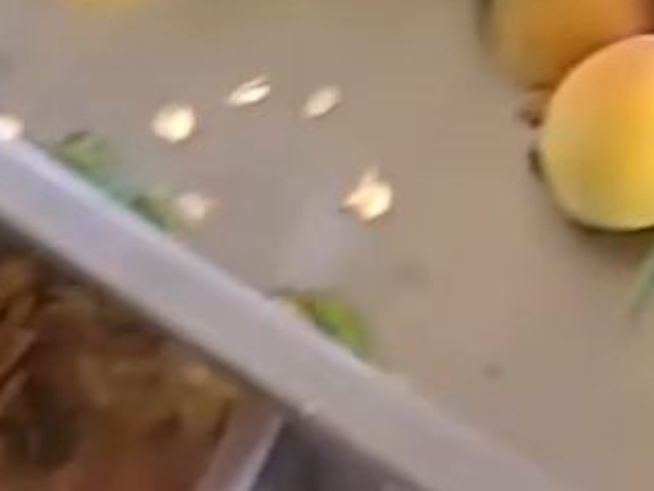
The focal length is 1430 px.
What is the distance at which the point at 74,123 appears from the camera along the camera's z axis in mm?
487

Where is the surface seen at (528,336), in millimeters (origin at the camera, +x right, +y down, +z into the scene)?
(63, 28, 443)

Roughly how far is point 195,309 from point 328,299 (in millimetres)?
61

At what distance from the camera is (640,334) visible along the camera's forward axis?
44.4cm

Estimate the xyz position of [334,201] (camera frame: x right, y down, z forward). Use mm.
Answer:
(3, -14, 466)

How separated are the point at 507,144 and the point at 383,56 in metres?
0.061

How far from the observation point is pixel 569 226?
0.455m

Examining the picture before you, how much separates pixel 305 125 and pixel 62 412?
1.248ft

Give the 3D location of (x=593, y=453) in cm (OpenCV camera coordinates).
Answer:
(8.1, 6.3, 42.9)

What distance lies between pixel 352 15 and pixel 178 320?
0.549 ft

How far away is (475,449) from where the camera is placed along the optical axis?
36.6cm

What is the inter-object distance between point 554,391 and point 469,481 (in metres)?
0.077

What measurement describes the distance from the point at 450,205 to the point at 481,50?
70 mm

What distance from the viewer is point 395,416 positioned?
371 millimetres

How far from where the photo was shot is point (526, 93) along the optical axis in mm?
485

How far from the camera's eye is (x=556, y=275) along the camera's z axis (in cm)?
45.1

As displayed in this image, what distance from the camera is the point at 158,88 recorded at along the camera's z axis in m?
0.499

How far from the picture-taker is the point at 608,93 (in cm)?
43.3
